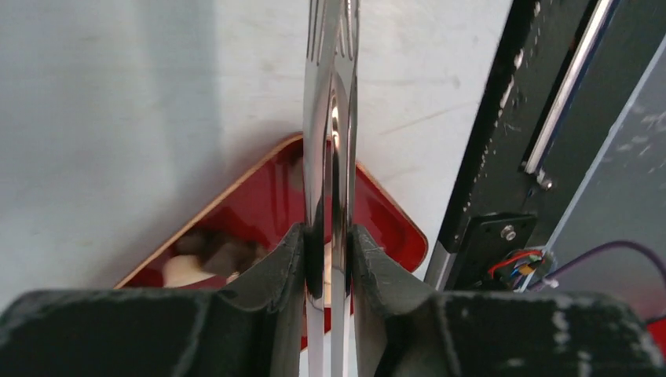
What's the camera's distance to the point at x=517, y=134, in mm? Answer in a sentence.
From the lens, the point at x=517, y=134 is about 264 millimeters away.

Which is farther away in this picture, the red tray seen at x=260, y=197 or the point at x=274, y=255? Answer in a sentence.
When the red tray seen at x=260, y=197 and the point at x=274, y=255 are compared by camera distance, the farther is the red tray seen at x=260, y=197.

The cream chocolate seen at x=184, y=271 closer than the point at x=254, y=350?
no

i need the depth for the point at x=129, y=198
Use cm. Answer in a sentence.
From the viewpoint of this photo, the point at x=129, y=198 is 20.9 centimeters away.

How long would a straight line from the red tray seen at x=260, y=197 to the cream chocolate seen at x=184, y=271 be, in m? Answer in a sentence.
The vector from the red tray seen at x=260, y=197 to the cream chocolate seen at x=184, y=271 has a length of 0.071 meters.

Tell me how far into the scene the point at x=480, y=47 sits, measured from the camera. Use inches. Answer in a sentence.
From the viewpoint of this photo, the point at x=480, y=47 is 8.6 inches away.

